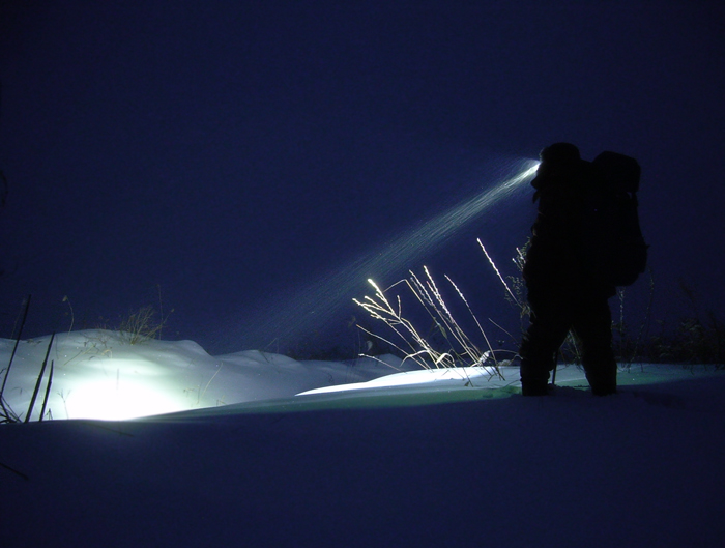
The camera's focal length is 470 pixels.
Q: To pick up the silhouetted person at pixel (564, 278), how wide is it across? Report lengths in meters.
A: 0.599 meters
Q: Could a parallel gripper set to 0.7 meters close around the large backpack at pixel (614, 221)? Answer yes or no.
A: Yes
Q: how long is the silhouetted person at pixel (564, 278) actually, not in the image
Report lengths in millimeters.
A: 1741 millimeters
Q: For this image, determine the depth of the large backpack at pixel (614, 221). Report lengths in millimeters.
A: 3054 millimeters
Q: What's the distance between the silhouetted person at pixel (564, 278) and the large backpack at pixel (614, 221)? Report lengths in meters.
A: 0.477 meters
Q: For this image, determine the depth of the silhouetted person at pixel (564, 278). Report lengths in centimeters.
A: 318.3 centimeters
